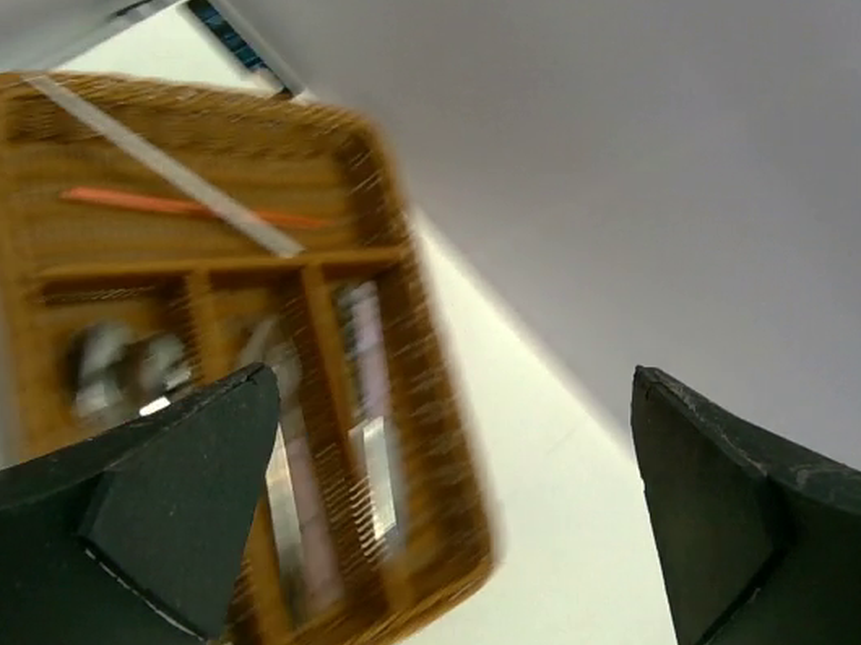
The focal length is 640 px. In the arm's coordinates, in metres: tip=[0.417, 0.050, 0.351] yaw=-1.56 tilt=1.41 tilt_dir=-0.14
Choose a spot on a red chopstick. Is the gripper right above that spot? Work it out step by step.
Red chopstick: pixel (179, 207)
Spot straight below the gripper: (90, 519)
Offset right in the picture ~ 0.002 m
Offset up in the picture ~ 0.216 m
Picture right, in the arm's axes = (cos(yaw), sin(yaw)) = (cos(-1.56), sin(-1.56)) = (0.011, -1.000)
Picture up, in the arm's axes = (-sin(yaw), cos(yaw)) = (1.000, 0.011)
Move = offset right * picture right + offset up * picture up = 0.002 * (0.011, -1.000) + 0.216 * (1.000, 0.011) = (0.216, 0.000) m
Goal = tip + move = (0.417, 0.050) + (0.216, 0.000) = (0.633, 0.050) m
Distance to move = sqrt(0.216**2 + 0.000**2) = 0.216 m
Lined up (within 0.02 m)? 0.216 >= 0.02, so no
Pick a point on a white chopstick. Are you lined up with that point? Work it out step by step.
White chopstick: pixel (163, 169)
Spot straight below the gripper: (90, 519)
Offset right in the picture ~ -0.015 m (as if seen from straight overhead; perspective puts the point's pixel right of the landing spot)
Offset up in the picture ~ 0.238 m
Picture right, in the arm's axes = (cos(yaw), sin(yaw)) = (cos(-1.56), sin(-1.56)) = (0.011, -1.000)
Picture up, in the arm's axes = (-sin(yaw), cos(yaw)) = (1.000, 0.011)
Move = offset right * picture right + offset up * picture up = -0.015 * (0.011, -1.000) + 0.238 * (1.000, 0.011) = (0.238, 0.018) m
Goal = tip + move = (0.417, 0.050) + (0.238, 0.018) = (0.655, 0.068) m
Distance to move = sqrt(0.238**2 + 0.018**2) = 0.239 m
Lined up (within 0.02 m)? 0.239 >= 0.02, so no
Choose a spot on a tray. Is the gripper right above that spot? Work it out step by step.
Tray: pixel (382, 221)
Spot straight below the gripper: (90, 519)
Offset right in the picture ~ 0.155 m
Offset up in the picture ~ 0.257 m
Picture right, in the arm's axes = (cos(yaw), sin(yaw)) = (cos(-1.56), sin(-1.56)) = (0.011, -1.000)
Picture up, in the arm's axes = (-sin(yaw), cos(yaw)) = (1.000, 0.011)
Move = offset right * picture right + offset up * picture up = 0.155 * (0.011, -1.000) + 0.257 * (1.000, 0.011) = (0.259, -0.152) m
Goal = tip + move = (0.417, 0.050) + (0.259, -0.152) = (0.676, -0.102) m
Distance to move = sqrt(0.259**2 + (-0.152)**2) = 0.300 m
Lined up (within 0.02 m)? 0.300 >= 0.02, so no
